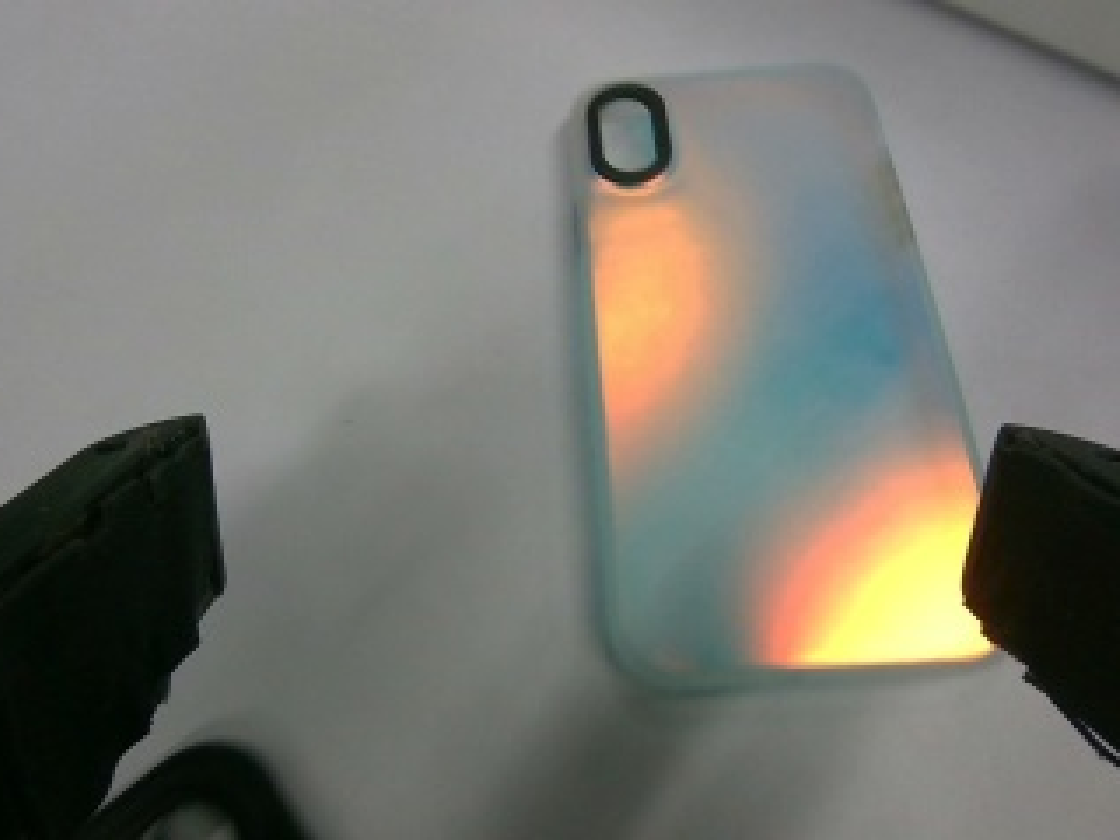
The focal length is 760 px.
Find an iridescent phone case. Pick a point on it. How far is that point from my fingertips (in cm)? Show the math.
Where the fingertips would meet: at (586, 471), depth ≈ 11.4 cm
Iridescent phone case: at (782, 428), depth ≈ 16.6 cm
Forward = object depth - fingertip depth = 16.6 - 11.4 = 5.2 cm
Right of the fingertips ≈ 4.7 cm
Down from the fingertips ≈ -0.6 cm
Distance = √(forward² + right² + down²) = √(5.2² + 4.7² + (-0.6)²) = 7.0 cm
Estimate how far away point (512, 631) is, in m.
0.15
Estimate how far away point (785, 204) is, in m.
0.19
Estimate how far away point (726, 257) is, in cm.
18.5
